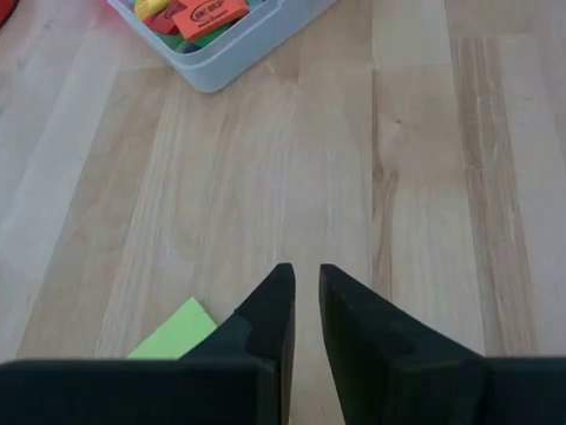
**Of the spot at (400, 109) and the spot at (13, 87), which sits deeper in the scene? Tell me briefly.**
the spot at (13, 87)

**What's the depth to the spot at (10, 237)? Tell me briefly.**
It's about 23.5 centimetres away.

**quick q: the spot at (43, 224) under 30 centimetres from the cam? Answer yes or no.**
yes

